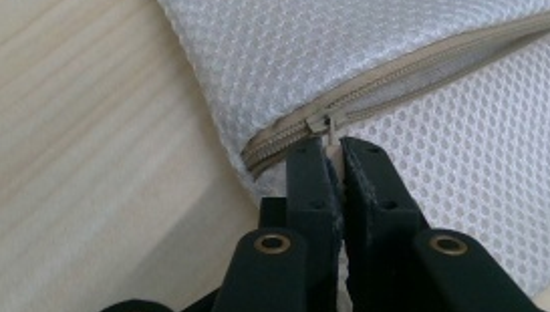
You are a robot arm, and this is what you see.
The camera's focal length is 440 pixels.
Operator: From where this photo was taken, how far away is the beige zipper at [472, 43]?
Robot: 121 mm
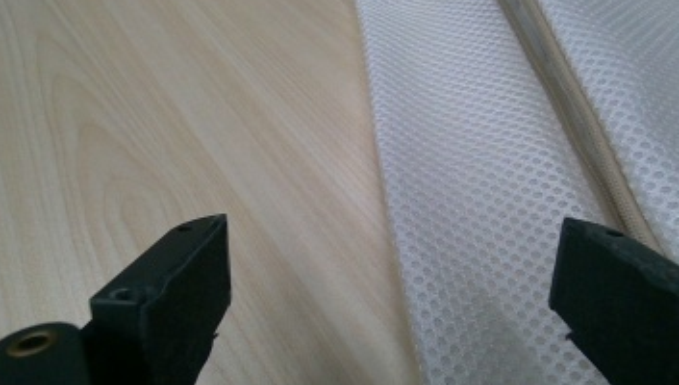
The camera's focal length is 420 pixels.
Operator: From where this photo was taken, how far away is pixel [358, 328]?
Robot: 125 mm
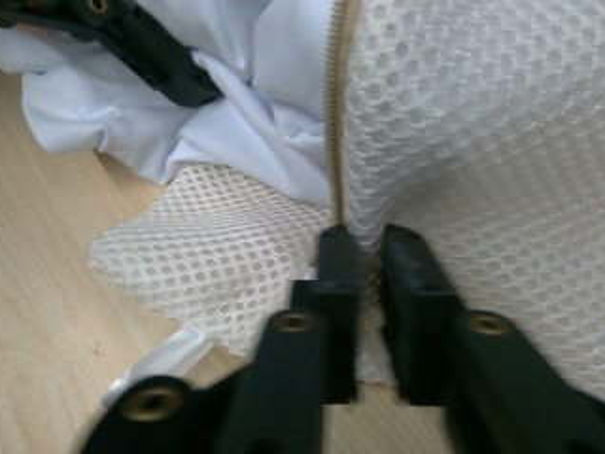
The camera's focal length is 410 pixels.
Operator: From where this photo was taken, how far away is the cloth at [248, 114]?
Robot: 135 mm
